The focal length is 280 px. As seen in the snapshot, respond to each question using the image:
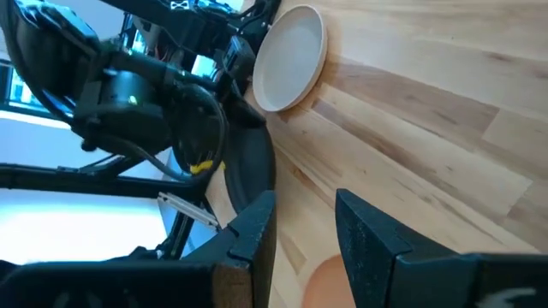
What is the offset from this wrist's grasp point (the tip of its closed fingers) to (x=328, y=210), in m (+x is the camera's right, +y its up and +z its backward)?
(0.056, -0.058, -0.269)

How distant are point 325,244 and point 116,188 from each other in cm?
45.6

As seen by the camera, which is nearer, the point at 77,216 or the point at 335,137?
the point at 335,137

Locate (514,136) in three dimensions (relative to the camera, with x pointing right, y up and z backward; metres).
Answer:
(0.199, 0.016, -0.233)

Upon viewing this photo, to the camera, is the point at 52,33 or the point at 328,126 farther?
the point at 328,126

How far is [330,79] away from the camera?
1.359 ft

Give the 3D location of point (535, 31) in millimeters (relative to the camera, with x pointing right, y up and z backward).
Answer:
(217, 105, -234)

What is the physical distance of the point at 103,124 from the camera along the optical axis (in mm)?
243

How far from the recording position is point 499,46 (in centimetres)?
25.2

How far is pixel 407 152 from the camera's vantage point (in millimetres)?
305

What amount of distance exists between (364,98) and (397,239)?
0.321 metres

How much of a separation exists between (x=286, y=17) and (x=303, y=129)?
22.2 centimetres

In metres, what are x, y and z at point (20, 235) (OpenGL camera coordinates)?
(-2.356, -0.734, -2.501)

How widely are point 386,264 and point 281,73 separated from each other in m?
0.483

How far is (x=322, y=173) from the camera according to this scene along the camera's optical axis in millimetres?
398

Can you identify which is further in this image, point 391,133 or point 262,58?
point 262,58

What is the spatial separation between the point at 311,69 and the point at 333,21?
8.0cm

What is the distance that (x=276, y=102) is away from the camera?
1.656 feet

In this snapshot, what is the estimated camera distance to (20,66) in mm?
258

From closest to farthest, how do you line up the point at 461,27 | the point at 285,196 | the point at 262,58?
1. the point at 461,27
2. the point at 285,196
3. the point at 262,58

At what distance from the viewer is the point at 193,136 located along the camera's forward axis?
31.1cm

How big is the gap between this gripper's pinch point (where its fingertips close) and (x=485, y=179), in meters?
0.219

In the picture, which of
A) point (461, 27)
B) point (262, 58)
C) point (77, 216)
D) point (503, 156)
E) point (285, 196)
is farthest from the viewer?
point (77, 216)

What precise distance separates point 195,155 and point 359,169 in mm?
201

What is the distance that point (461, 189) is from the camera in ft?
0.845

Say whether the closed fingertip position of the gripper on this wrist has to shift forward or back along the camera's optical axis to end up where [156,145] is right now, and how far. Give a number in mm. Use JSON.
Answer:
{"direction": "forward", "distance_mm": 164}

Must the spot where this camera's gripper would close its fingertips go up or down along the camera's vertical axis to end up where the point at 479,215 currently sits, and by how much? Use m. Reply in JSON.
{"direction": "down", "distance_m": 0.035}
